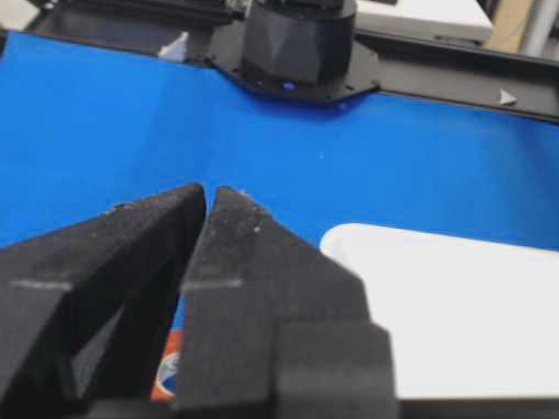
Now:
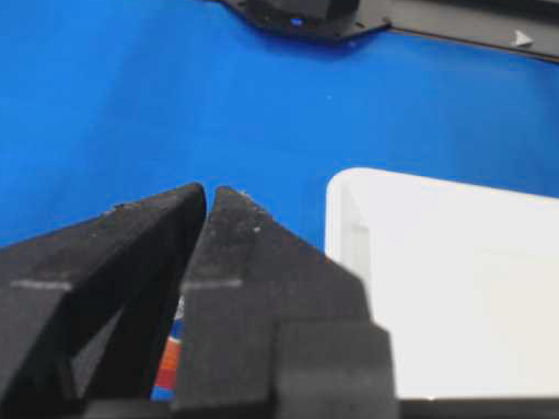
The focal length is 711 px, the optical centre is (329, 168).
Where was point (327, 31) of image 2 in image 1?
[318, 94]
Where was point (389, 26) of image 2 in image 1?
[378, 88]
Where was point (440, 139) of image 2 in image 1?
[429, 195]
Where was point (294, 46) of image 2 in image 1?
[287, 109]
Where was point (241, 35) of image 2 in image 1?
[235, 100]
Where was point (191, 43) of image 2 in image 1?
[188, 108]
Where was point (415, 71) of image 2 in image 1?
[403, 131]
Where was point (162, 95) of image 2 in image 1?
[160, 158]
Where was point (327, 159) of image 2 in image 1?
[320, 216]
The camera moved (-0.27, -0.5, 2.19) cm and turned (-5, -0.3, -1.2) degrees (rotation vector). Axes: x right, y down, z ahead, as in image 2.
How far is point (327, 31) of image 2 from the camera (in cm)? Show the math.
Match in image 1: (318, 94)
Lens distortion: small
Corrected for the turn = (318, 94) rotated by (5, 0.3, 1.2) degrees = (324, 30)
Disparity in x = 324 - 327 = -3 px, too small to triangulate
Estimated depth: about 77.6 cm
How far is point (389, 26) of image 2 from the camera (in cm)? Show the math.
Match in image 1: (378, 88)
Lens distortion: small
Corrected for the turn = (378, 88) rotated by (5, 0.3, 1.2) degrees = (385, 25)
Disparity in x = 385 - 389 = -4 px, too small to triangulate
Estimated depth: about 83.4 cm
